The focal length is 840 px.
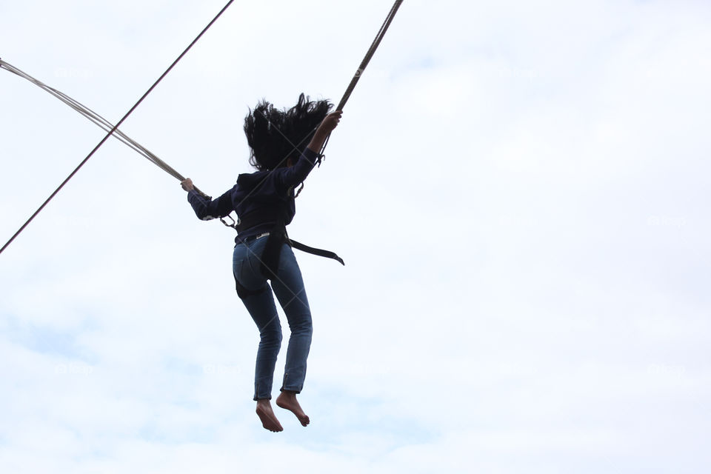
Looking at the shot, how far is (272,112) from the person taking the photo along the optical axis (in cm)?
584

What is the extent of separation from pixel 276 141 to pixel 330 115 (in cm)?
71

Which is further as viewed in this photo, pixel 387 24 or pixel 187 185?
pixel 187 185

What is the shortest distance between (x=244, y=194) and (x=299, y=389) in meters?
1.36

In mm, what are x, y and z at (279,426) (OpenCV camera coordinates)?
(-483, 1210, 5340)

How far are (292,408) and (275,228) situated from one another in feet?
3.79

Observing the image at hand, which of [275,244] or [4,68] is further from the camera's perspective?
[4,68]

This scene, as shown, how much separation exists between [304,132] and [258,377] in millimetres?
1706

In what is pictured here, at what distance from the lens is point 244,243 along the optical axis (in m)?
5.51

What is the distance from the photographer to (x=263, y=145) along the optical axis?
5.79 m

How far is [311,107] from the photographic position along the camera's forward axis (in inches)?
233

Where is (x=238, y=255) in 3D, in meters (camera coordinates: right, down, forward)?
(-0.77, 0.12, 5.52)

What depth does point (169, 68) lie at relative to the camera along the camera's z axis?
18.4 feet

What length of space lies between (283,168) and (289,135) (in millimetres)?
457

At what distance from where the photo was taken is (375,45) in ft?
16.8

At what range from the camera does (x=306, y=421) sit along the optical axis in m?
5.19

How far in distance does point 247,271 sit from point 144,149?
172 cm

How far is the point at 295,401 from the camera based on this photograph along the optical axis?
5.24 metres

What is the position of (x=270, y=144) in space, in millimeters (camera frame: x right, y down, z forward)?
(-583, -639, 5766)

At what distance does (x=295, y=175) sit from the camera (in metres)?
5.21
